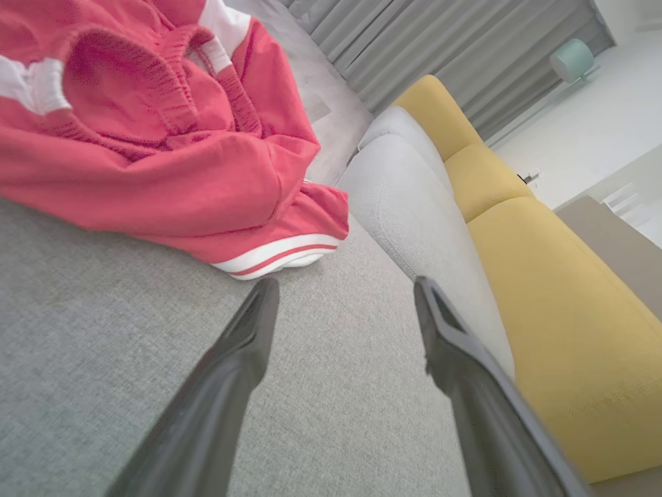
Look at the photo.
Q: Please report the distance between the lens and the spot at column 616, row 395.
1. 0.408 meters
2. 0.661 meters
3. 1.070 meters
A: 2.
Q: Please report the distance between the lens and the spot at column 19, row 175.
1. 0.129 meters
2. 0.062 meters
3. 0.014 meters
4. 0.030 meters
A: 1.
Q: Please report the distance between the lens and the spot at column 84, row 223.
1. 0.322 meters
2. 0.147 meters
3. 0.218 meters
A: 2.
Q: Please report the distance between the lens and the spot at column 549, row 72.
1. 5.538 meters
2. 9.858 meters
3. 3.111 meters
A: 3.
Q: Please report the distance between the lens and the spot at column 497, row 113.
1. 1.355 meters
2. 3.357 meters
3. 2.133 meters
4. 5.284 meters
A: 2.
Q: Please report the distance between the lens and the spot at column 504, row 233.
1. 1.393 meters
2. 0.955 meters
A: 1.
